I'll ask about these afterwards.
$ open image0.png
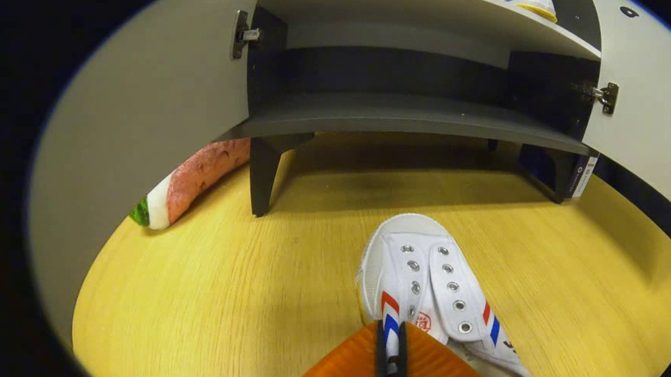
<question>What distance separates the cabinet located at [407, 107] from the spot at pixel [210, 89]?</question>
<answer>22 cm</answer>
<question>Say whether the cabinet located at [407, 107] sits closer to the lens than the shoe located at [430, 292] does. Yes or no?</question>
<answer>No</answer>
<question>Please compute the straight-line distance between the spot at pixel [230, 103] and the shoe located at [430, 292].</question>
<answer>24 cm</answer>
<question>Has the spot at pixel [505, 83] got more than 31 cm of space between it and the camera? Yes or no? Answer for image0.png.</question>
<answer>Yes</answer>
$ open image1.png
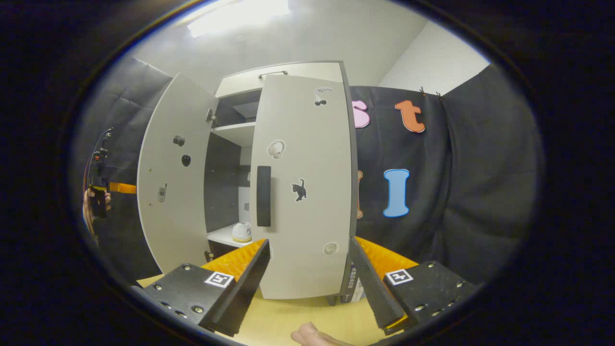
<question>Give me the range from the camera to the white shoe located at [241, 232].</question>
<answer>45 cm</answer>
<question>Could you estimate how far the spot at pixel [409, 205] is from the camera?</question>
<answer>78 cm</answer>
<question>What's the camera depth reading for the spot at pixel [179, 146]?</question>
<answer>33 cm</answer>
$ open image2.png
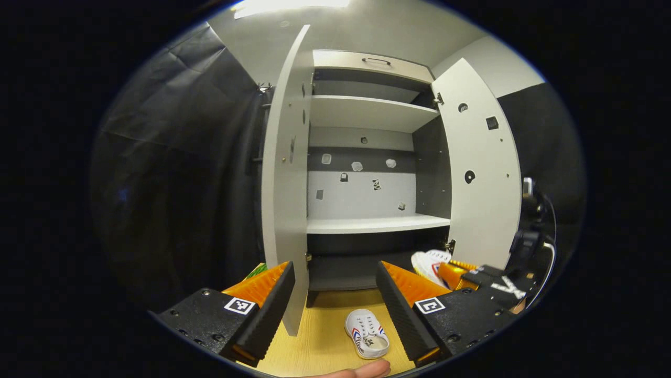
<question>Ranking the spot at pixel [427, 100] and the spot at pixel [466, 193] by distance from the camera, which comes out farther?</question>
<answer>The spot at pixel [427, 100]</answer>
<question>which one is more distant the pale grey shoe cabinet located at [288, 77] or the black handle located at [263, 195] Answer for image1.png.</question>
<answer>The pale grey shoe cabinet</answer>
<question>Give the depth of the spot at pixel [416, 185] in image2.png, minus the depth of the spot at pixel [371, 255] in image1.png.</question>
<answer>64 cm</answer>
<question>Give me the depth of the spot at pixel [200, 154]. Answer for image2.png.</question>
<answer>53 cm</answer>
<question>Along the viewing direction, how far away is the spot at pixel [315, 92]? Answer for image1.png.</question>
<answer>40 cm</answer>
